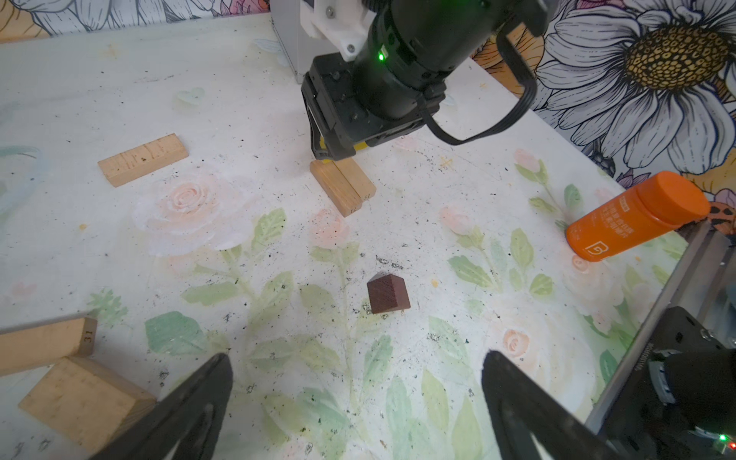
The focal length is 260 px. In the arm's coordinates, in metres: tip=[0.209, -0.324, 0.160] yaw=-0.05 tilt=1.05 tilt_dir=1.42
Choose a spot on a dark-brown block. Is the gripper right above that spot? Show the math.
Dark-brown block: at (389, 294)
Spot straight below the gripper: (326, 387)
Gap right in the picture ≈ 0.055 m
Gap up in the picture ≈ 0.071 m
Picture right, in the arm's axes = (cos(yaw), sin(yaw)) = (cos(-0.05), sin(-0.05)) = (0.999, -0.050)
Picture up, in the arm's axes = (-sin(yaw), cos(yaw)) = (0.050, 0.999)
Move = gap right × picture right + gap up × picture up = 0.055 × (0.999, -0.050) + 0.071 × (0.050, 0.999) = (0.058, 0.068) m
Goal = tip + move = (0.209, -0.324) + (0.058, 0.068) = (0.267, -0.256) m
Distance to move = √(0.058² + 0.068²) = 0.089 m
Lined up (within 0.02 m)? 0.089 ≥ 0.02, so no
